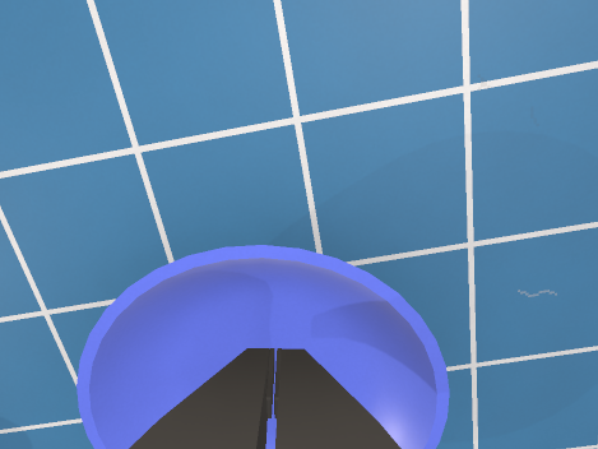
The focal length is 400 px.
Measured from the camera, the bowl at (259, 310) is 0.11 m away.
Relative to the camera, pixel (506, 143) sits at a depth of 0.10 m.
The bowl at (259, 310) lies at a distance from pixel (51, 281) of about 0.06 m.
